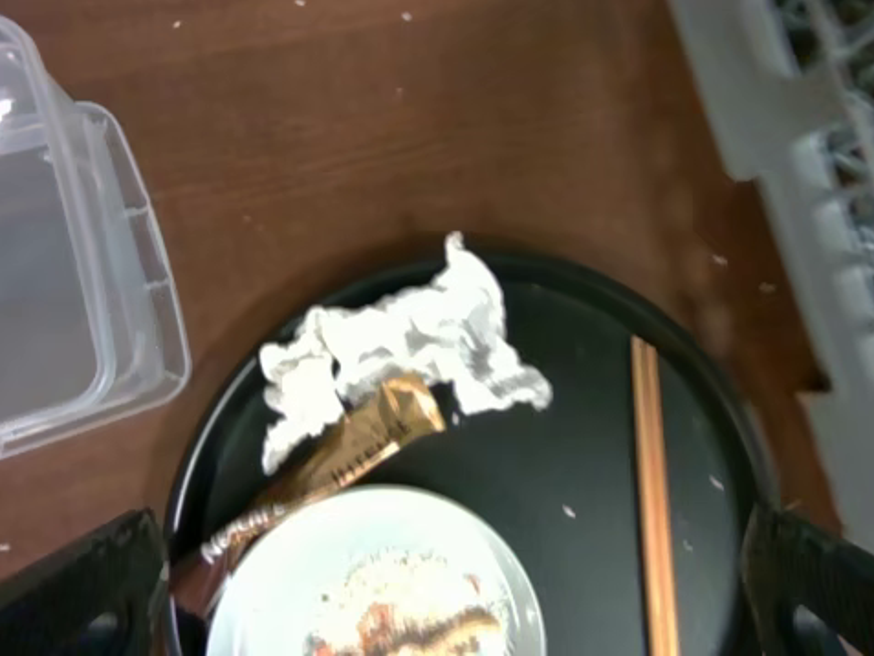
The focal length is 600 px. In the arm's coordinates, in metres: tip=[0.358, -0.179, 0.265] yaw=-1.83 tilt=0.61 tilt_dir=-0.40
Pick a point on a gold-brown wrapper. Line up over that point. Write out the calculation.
Gold-brown wrapper: pixel (394, 418)
Going straight down, the gripper lands at: (412, 446)
Gap right in the picture ≈ -0.011 m
Gap up in the picture ≈ 0.018 m
Picture right, in the arm's axes = (cos(yaw), sin(yaw)) = (cos(-1.83), sin(-1.83)) = (-0.256, -0.967)
Picture up, in the arm's axes = (-sin(yaw), cos(yaw)) = (0.967, -0.256)
Move = gap right * picture right + gap up * picture up = -0.011 * (-0.256, -0.967) + 0.018 * (0.967, -0.256) = (0.020, 0.006) m
Target = tip + move = (0.358, -0.179) + (0.020, 0.006) = (0.378, -0.173) m
Distance to move = sqrt(0.020^2 + 0.006^2) = 0.021 m
Lined up before moving (within 0.02 m)? 0.021 >= 0.02, so no
